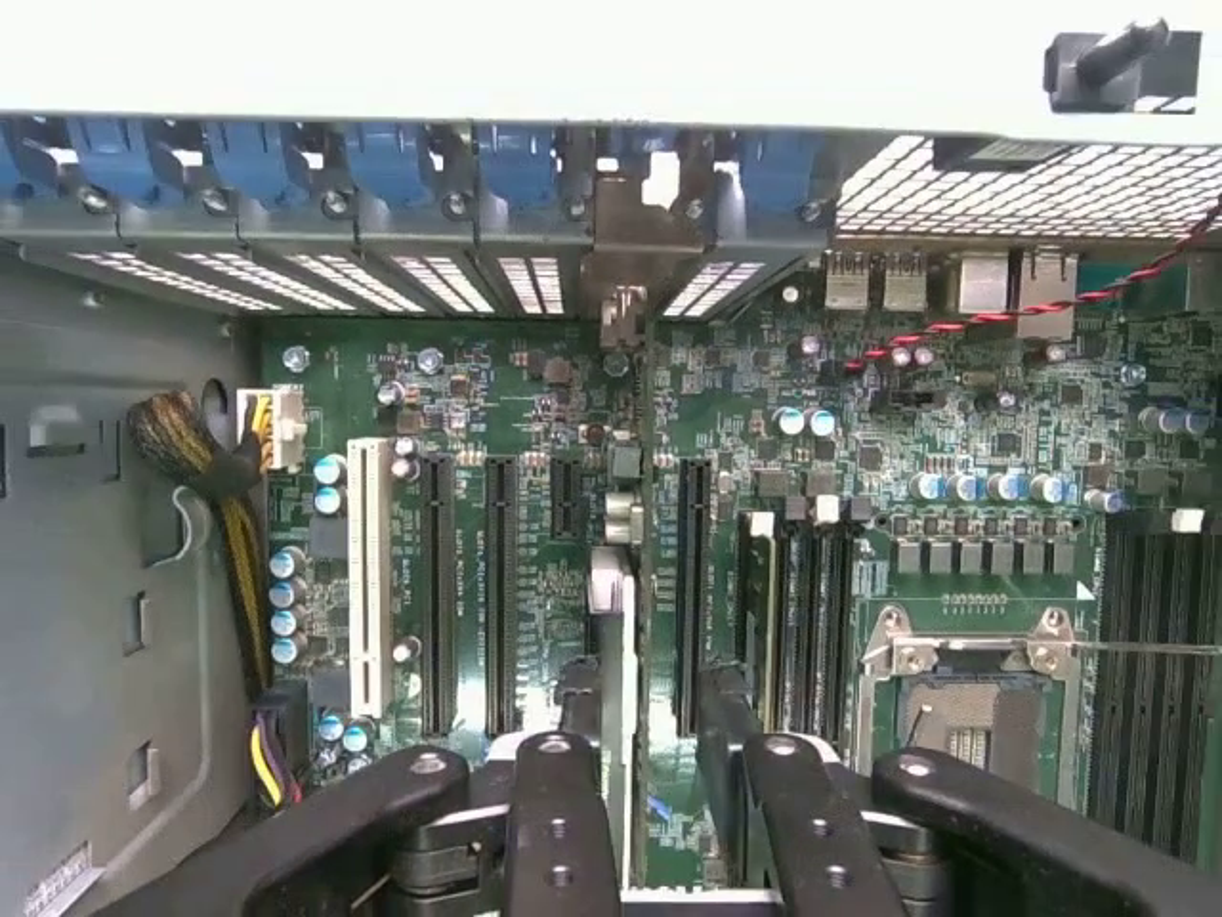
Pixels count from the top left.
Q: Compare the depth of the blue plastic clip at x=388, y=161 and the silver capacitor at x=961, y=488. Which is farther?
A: the silver capacitor
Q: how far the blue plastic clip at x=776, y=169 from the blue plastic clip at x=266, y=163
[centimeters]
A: around 7.9 cm
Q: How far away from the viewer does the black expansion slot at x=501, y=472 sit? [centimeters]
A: around 23.8 cm
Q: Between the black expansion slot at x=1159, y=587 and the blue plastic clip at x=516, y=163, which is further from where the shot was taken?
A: the black expansion slot
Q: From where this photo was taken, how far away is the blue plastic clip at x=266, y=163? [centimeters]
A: around 11.4 cm
